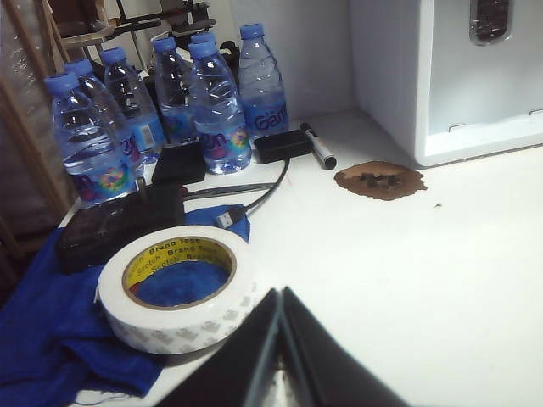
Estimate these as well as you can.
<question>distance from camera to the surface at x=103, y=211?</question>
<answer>38.1cm.</answer>
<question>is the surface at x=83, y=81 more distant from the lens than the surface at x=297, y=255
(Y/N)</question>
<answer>Y.</answer>
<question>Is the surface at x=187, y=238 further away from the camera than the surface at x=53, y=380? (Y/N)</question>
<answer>Y.</answer>
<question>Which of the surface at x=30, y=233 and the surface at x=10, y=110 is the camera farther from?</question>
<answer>The surface at x=30, y=233.</answer>
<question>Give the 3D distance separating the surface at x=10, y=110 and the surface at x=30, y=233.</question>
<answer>64.2cm.</answer>
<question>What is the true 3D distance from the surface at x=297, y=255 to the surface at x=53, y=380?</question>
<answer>21.2cm.</answer>
